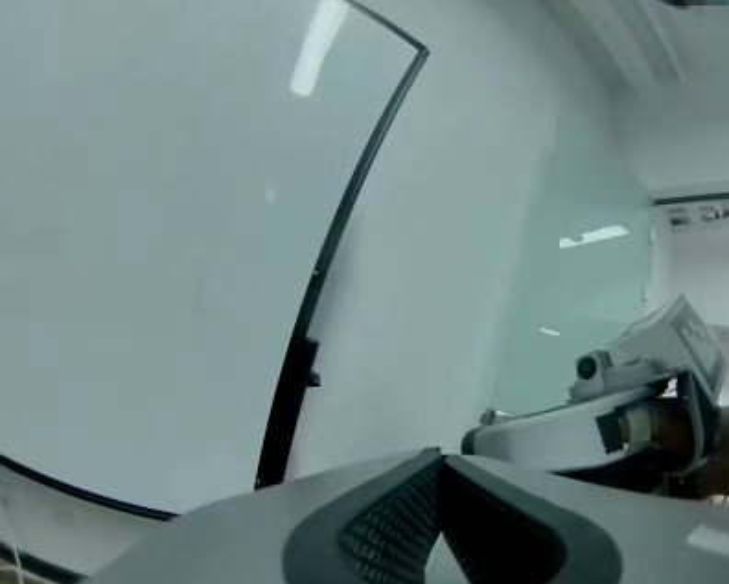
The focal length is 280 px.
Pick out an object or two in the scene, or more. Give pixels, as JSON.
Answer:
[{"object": "whiteboard", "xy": [111, 201]}]

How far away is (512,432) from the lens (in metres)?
0.099

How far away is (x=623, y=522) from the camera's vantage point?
0.103ft

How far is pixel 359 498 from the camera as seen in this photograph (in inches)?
2.53

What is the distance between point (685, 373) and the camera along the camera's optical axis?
0.080 m

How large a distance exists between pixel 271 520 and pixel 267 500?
0.011 m

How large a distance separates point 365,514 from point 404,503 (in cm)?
2.0

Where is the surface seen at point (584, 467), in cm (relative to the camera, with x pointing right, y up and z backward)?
(9.5, -7.9, -8.3)

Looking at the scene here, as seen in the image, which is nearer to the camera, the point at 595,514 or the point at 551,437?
the point at 595,514

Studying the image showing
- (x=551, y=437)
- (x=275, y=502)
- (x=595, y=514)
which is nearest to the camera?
(x=595, y=514)

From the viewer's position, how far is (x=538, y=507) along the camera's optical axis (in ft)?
0.158

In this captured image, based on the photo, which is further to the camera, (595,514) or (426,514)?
(426,514)

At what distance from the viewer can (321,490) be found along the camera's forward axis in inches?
2.76

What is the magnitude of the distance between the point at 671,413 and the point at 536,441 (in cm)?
9.3

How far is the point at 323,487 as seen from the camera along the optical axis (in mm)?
73

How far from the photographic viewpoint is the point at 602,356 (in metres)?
0.143

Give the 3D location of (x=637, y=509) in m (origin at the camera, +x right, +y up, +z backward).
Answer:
(0.061, -0.052, -0.033)

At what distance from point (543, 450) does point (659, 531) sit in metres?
0.073
